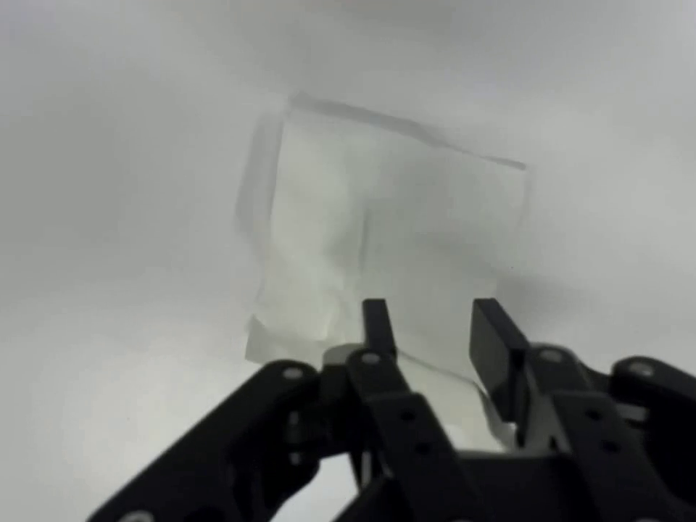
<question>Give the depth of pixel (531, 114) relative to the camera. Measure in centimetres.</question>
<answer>24.2 centimetres</answer>
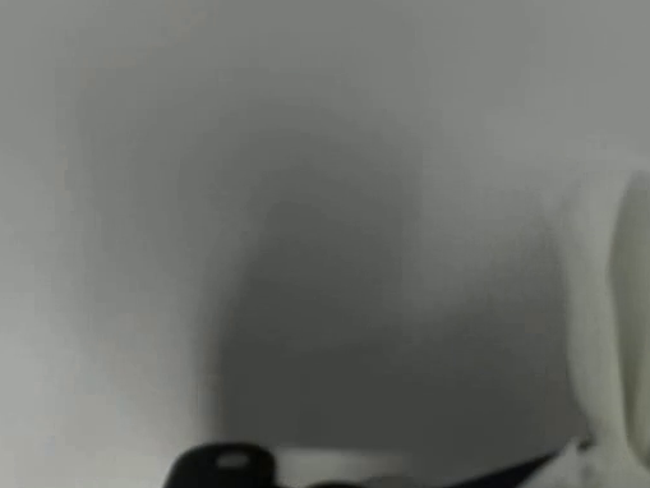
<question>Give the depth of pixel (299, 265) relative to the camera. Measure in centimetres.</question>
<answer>14.9 centimetres</answer>
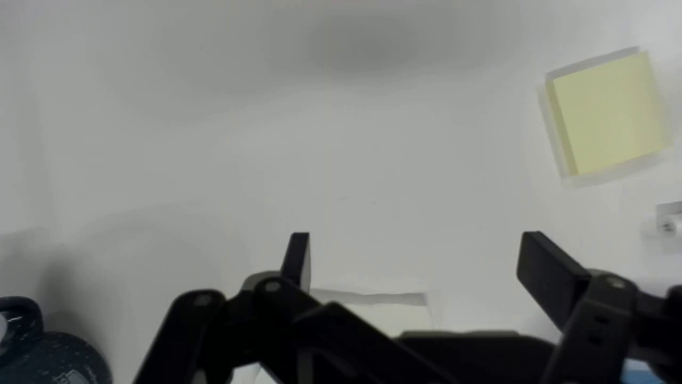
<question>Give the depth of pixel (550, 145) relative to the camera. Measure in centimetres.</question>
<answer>30.9 centimetres</answer>
